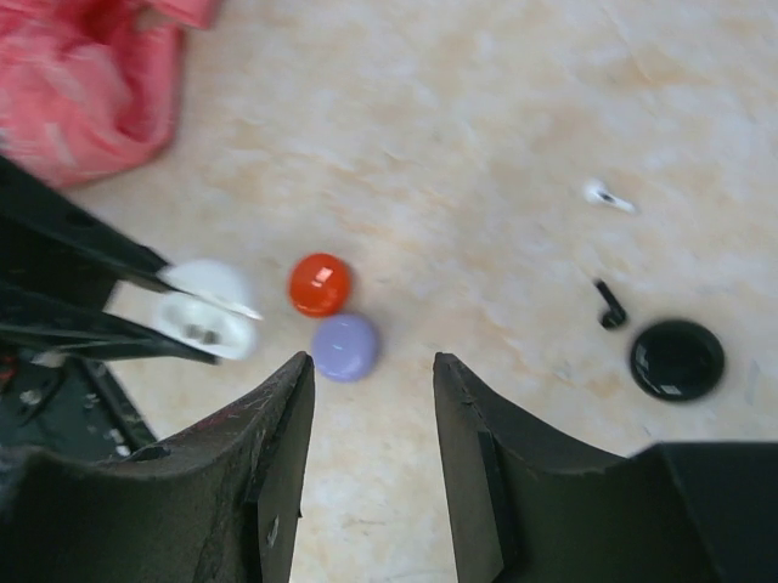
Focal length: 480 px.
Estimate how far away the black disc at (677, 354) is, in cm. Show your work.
Real span ≈ 4.4 cm
Opposite edges: (672, 399), (681, 321)
Apparent span = √((681 − 672)² + (399 − 321)²) = 79 px
Depth = focal length × real span / apparent span = 480 × 4.4 / 79 = 26.7 cm
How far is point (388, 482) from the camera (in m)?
0.328
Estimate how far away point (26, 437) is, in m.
0.445
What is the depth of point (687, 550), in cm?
3.4
